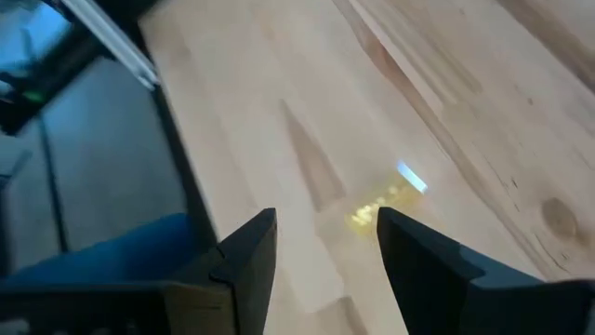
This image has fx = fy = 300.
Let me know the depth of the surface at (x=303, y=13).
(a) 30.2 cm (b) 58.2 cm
(a) 30.2 cm
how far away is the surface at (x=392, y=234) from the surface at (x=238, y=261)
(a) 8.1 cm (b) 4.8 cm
(b) 4.8 cm
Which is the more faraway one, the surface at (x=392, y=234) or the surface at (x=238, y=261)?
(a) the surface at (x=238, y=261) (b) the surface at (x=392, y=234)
(b) the surface at (x=392, y=234)
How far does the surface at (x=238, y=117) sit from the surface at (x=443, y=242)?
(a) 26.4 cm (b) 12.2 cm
(a) 26.4 cm
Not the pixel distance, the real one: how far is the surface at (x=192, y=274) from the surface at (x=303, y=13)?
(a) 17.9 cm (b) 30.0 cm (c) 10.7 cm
(b) 30.0 cm
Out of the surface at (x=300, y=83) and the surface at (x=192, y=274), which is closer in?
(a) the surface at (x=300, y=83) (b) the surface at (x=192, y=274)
(b) the surface at (x=192, y=274)
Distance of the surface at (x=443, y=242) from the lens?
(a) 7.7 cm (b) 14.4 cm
(a) 7.7 cm
